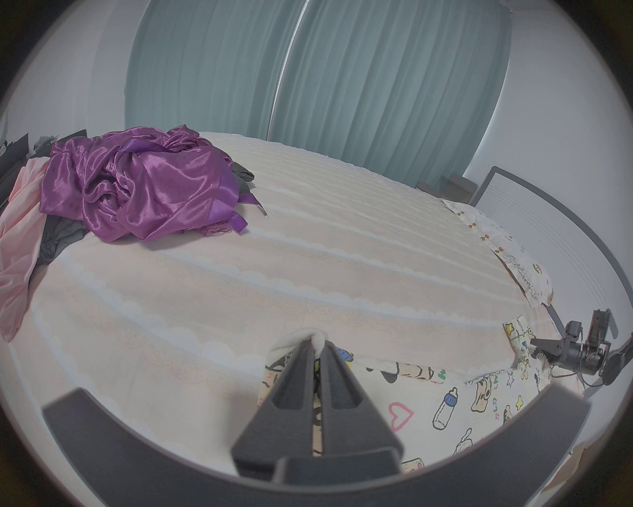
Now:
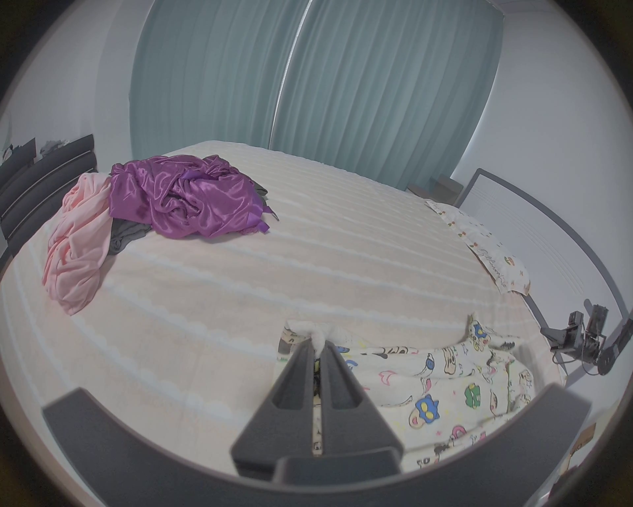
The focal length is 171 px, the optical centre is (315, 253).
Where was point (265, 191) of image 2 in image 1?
[251, 176]
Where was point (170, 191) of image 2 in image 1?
[102, 171]
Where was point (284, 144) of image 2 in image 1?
[284, 137]
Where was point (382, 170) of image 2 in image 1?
[388, 165]
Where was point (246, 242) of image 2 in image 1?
[206, 249]
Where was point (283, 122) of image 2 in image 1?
[283, 113]
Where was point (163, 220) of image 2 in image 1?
[94, 214]
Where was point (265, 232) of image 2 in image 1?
[241, 231]
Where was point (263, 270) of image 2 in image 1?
[225, 302]
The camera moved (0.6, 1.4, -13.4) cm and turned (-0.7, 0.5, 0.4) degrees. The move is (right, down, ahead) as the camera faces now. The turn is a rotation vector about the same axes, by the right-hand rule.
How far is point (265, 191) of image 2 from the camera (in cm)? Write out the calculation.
Same point in image 1: (251, 176)
Lens distortion: too large to triangulate
Depth by eye ≈ 42.9 cm
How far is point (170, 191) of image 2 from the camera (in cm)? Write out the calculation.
Same point in image 1: (102, 171)
Lens distortion: too large to triangulate
Depth by eye ≈ 22.8 cm
